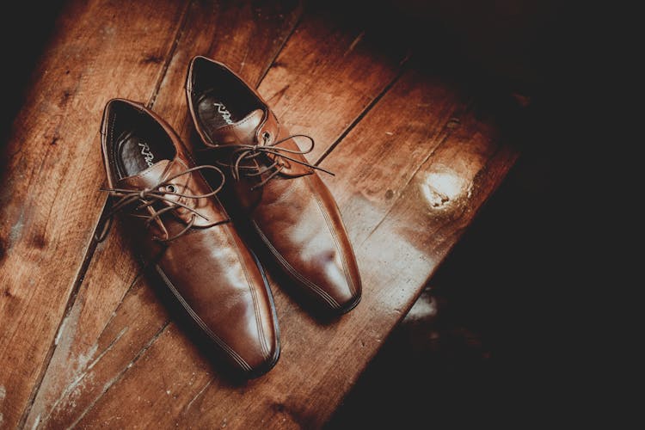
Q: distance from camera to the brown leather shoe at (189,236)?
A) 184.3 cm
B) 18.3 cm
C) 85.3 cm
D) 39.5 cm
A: D
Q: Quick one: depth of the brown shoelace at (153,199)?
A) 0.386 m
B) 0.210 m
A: A
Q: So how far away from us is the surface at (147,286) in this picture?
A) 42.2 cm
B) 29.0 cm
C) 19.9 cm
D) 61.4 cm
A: A
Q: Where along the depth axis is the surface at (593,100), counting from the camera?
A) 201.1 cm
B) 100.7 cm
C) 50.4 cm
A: C
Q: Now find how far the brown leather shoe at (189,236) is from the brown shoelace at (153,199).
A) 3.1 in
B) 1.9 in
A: B
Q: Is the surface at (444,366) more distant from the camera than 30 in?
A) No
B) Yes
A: A
